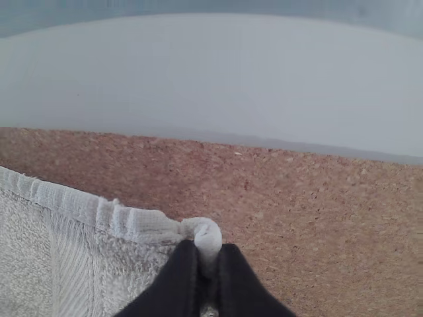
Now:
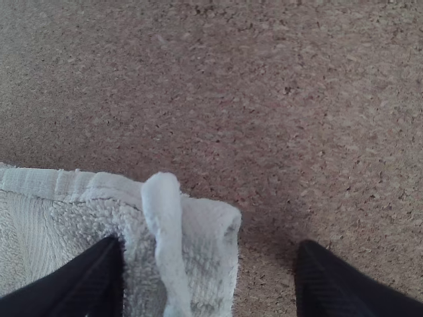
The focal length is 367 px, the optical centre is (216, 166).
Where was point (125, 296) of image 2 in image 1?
moved
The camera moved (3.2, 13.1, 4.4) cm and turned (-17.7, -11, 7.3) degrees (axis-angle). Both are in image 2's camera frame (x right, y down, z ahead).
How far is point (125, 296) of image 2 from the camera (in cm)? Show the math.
Match in image 1: it moved, so can't triangulate
Depth ≈ 9.7 cm
